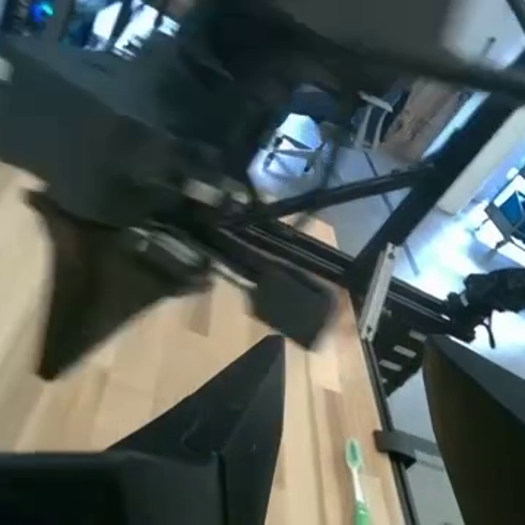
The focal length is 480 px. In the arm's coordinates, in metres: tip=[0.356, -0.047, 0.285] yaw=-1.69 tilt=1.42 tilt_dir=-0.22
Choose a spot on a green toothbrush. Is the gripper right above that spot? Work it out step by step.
Green toothbrush: at (353, 449)
Where the gripper would land: below the image
Gap right in the image ≈ 0.214 m
Gap up in the image ≈ 0.260 m
Image right, in the arm's axes = (cos(yaw), sin(yaw)) = (cos(-1.69), sin(-1.69)) = (-0.119, -0.993)
Image up, in the arm's axes = (-sin(yaw), cos(yaw)) = (0.993, -0.119)
Move = gap right × image right + gap up × image up = 0.214 × (-0.119, -0.993) + 0.260 × (0.993, -0.119) = (0.233, -0.243) m
New position = tip + move = (0.356, -0.047) + (0.233, -0.243) = (0.589, -0.290) m
Length of the move = √(0.233² + (-0.243)²) = 0.337 m
Lined up (within 0.02 m)? 0.337 ≥ 0.02, so no
